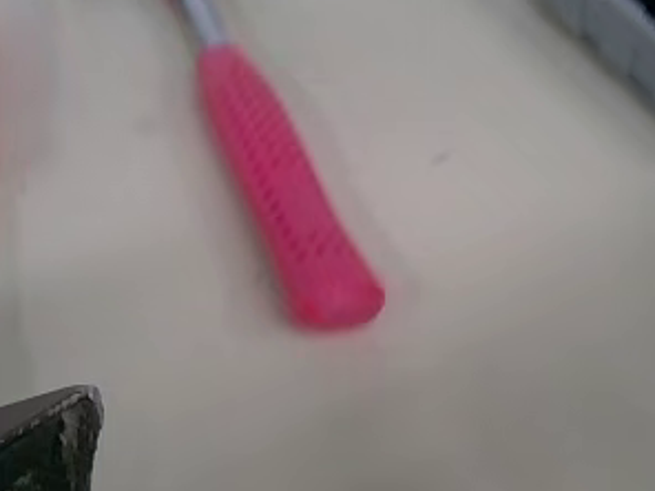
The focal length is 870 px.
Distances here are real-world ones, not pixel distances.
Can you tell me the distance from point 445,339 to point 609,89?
0.104 metres

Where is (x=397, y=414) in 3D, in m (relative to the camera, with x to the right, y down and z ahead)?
(0.015, 0.035, 0.180)

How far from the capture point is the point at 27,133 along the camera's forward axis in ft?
0.745

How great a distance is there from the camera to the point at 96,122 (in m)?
0.232

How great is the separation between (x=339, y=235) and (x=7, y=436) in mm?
130

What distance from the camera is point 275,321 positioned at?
193 mm

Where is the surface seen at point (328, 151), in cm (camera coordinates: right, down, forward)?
(0.1, -2.4, 23.1)

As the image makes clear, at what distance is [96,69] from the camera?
247 mm

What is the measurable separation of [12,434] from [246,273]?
0.414 ft

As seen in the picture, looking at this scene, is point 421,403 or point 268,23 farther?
point 268,23

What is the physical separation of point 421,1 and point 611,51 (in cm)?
6.0

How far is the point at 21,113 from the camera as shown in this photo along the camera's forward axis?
0.759ft

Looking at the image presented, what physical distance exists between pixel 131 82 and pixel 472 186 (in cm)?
9.7

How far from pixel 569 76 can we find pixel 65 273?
0.153 metres

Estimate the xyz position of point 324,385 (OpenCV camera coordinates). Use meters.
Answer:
(0.000, 0.030, 0.183)

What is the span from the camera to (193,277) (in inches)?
7.85

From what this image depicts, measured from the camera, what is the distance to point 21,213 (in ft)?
0.683

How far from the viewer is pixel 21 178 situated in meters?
0.216

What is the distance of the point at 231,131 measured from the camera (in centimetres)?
22.1
